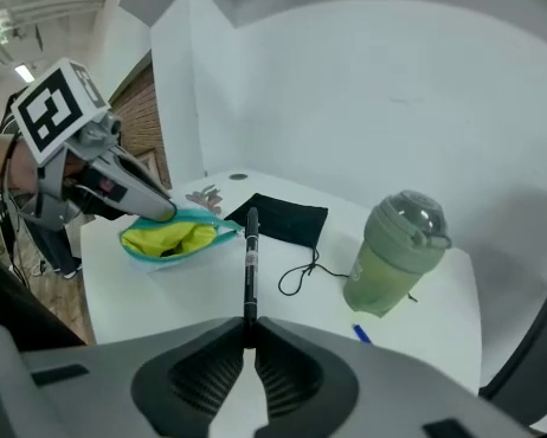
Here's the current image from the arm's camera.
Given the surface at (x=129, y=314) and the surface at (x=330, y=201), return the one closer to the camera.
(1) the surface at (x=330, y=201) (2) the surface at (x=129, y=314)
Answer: 2
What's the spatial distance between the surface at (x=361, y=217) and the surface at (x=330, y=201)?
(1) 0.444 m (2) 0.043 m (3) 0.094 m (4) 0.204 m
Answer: 3
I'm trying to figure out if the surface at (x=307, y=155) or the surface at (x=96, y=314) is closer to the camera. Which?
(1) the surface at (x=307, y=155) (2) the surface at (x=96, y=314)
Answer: 2
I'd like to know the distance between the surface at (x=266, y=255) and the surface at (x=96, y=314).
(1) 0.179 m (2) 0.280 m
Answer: 2
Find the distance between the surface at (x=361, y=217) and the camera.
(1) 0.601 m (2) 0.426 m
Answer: 2
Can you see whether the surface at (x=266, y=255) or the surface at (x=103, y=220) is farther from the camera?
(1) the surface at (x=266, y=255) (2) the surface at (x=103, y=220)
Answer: 2
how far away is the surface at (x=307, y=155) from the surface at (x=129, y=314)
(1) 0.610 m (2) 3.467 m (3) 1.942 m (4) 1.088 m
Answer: 1
